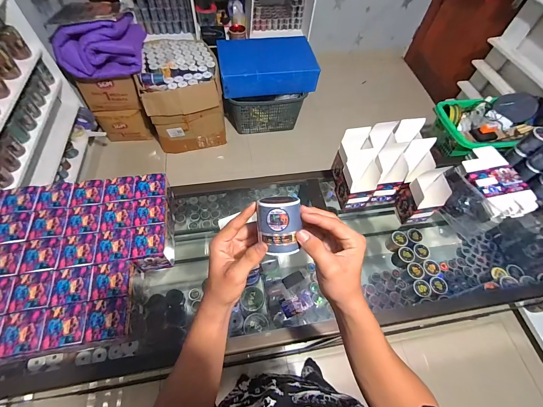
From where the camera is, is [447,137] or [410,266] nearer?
[410,266]

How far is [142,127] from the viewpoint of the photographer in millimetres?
1927

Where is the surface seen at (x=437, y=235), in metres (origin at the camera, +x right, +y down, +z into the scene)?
(0.819, 0.160, 1.337)

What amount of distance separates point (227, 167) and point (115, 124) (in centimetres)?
82.3

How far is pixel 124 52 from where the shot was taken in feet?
4.749

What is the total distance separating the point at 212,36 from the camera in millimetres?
2117

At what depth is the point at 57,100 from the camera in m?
1.428

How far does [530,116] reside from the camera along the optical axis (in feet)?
4.881

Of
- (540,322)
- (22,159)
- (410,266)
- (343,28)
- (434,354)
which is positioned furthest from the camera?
(343,28)

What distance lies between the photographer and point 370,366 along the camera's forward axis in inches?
14.14

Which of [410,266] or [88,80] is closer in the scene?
[410,266]

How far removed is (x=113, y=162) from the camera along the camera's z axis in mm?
1903

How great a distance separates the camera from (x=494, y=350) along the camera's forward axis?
1531 millimetres

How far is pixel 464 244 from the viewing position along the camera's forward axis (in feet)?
4.295

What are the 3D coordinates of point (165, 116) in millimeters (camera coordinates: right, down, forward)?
(-646, -535, 1659)

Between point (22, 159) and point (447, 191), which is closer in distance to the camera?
point (447, 191)

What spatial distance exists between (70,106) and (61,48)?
0.964ft

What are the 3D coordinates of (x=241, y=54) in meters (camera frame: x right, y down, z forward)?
(-0.198, -0.978, 1.776)

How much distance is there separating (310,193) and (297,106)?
4.289 feet

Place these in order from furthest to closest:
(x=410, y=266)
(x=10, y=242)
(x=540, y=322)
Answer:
(x=540, y=322), (x=410, y=266), (x=10, y=242)

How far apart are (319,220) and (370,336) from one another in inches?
6.55

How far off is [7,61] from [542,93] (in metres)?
2.617

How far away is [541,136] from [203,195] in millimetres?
1295
